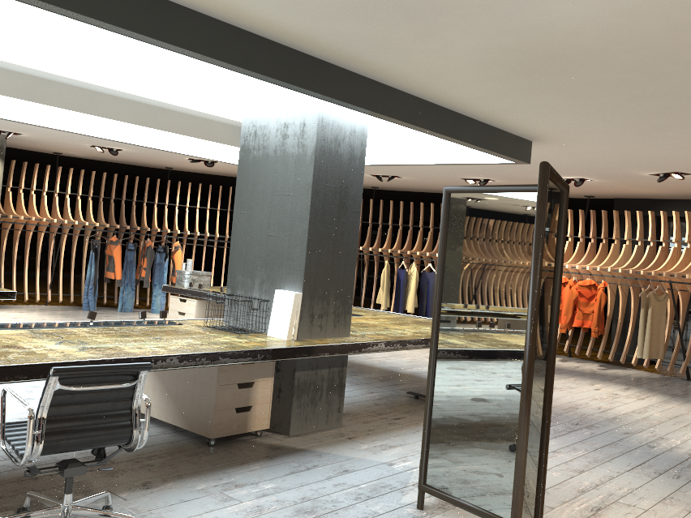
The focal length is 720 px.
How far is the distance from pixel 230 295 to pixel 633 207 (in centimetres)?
871

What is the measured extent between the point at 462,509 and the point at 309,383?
177 centimetres

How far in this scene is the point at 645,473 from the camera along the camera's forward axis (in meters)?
5.49

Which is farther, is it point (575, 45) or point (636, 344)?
point (636, 344)

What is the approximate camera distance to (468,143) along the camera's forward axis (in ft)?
21.5

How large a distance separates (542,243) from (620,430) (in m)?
4.71

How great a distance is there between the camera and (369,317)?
8056 millimetres

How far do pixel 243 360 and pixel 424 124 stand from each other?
2.56 m

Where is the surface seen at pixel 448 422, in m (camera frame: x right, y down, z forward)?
(0.58, 0.93, 4.13)

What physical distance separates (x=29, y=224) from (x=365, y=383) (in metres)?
7.05

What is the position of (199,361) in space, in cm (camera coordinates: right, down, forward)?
(-91, 64, 445)

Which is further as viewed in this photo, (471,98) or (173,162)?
(173,162)

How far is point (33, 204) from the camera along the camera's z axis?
12505 mm

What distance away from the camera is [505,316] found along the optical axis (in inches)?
152

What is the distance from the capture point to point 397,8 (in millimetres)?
3804

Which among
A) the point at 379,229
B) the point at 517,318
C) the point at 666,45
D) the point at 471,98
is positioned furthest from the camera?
the point at 379,229

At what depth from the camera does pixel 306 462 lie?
4951 mm

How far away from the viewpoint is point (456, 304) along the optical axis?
414 centimetres

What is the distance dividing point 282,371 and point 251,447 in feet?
2.29

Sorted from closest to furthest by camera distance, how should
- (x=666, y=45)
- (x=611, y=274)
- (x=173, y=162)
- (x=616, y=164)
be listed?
(x=666, y=45)
(x=616, y=164)
(x=611, y=274)
(x=173, y=162)

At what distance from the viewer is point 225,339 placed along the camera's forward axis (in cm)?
522

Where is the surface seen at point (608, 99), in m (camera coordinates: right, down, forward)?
(1.99, -1.21, 5.43)

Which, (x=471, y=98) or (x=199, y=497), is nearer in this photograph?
(x=199, y=497)
